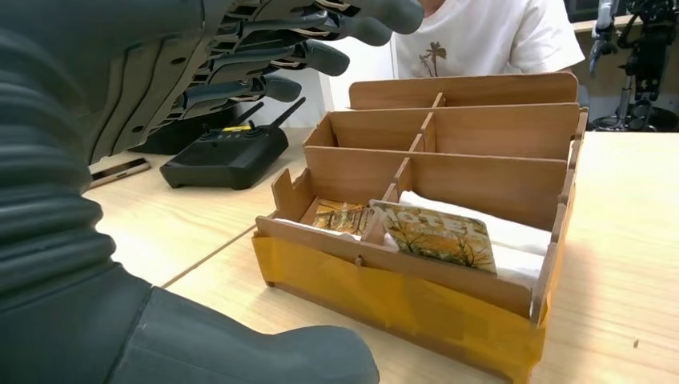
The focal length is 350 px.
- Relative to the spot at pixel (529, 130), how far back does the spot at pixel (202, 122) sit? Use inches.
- ~20.8 inches
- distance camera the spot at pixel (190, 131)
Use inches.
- ~29.5 inches
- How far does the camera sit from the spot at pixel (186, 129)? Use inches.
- ~29.2 inches
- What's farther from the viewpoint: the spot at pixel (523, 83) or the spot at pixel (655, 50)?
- The spot at pixel (655, 50)
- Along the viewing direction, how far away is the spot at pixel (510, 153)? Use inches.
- ~9.9 inches
